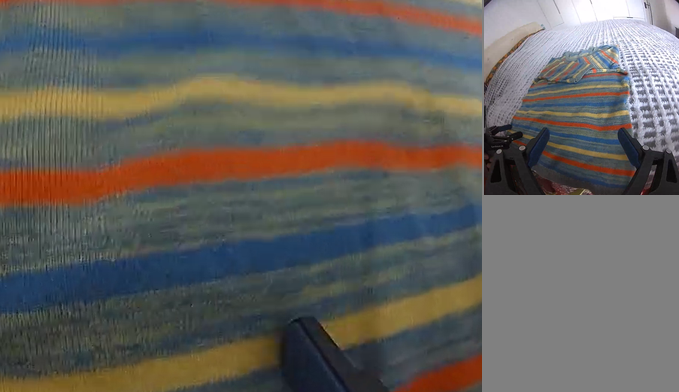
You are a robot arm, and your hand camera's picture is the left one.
Comparing the striped knit sweater at (x=219, y=160) with the spot at (x=188, y=18), the nearer to the camera is the striped knit sweater at (x=219, y=160).
The actual distance between the striped knit sweater at (x=219, y=160) and the spot at (x=327, y=133) is close to 4 centimetres.
distance from the spot at (x=467, y=374) to the spot at (x=459, y=20) is roughly 17 centimetres
The camera's distance to the spot at (x=257, y=329) comes out to 10 centimetres.
The distance from the camera to the spot at (x=338, y=99) is 15 centimetres.
Relative to the camera, the spot at (x=327, y=133) sits at a depth of 14 centimetres.
